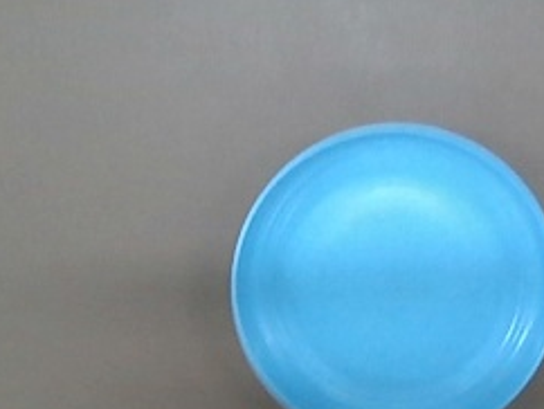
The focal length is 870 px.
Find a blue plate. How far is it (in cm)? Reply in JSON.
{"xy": [396, 261], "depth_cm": 53.9}
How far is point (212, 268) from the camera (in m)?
0.55
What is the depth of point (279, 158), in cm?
53.8
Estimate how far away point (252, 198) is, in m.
0.54
